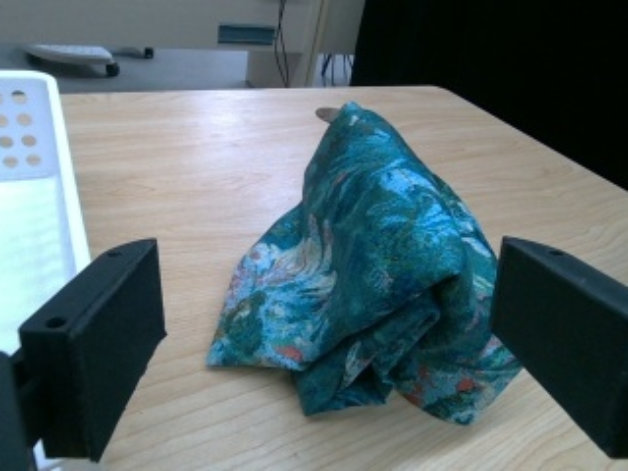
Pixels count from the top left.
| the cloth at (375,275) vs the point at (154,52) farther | the point at (154,52) |
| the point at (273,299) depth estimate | 0.210 meters |
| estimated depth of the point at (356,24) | 1.549 meters |
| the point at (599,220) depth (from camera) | 0.420 meters |
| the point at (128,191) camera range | 0.302 meters |
